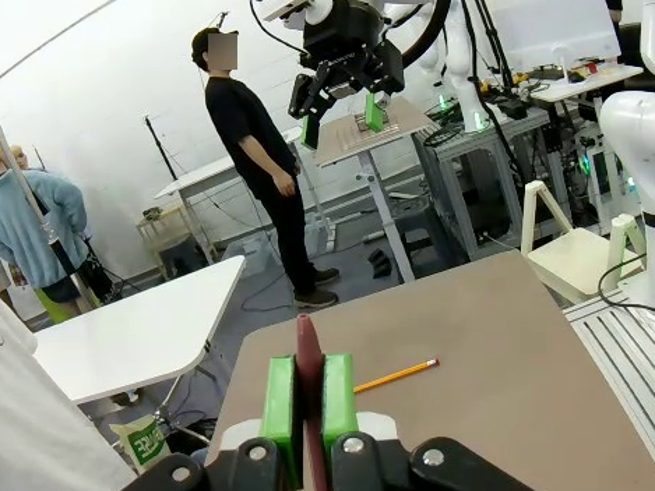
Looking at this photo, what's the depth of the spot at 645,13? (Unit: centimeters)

62.8 cm.

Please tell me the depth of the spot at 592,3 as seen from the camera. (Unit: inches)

79.0 in.

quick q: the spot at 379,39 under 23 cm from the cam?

No.

